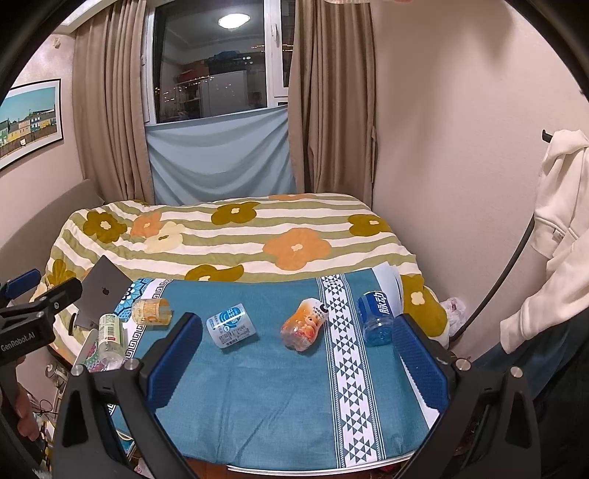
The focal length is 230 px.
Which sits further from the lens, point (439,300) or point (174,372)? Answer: point (439,300)
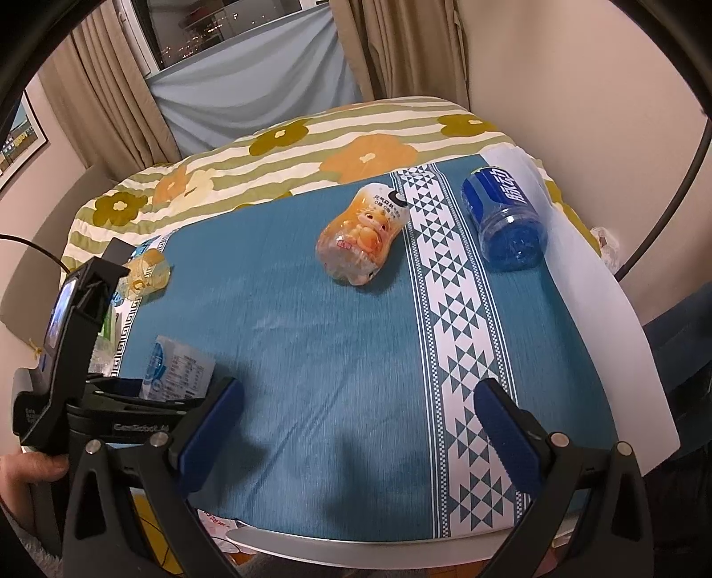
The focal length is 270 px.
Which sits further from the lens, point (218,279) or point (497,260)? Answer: point (218,279)
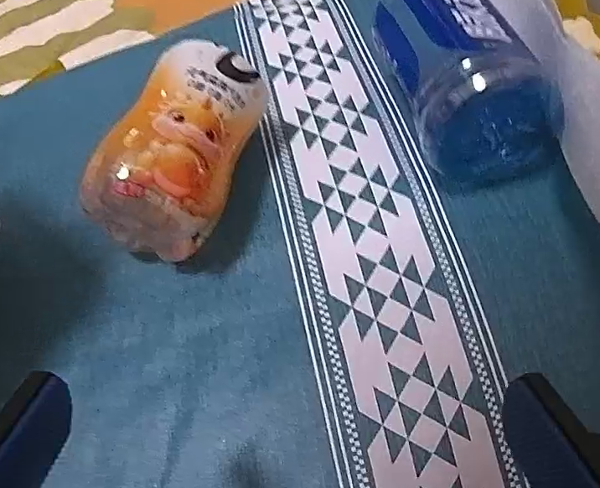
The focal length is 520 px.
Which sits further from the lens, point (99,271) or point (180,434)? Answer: point (99,271)
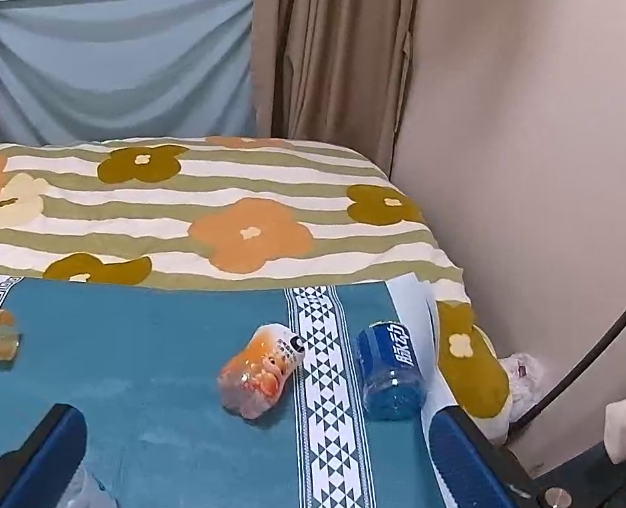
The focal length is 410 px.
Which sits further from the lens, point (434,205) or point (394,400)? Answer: point (434,205)
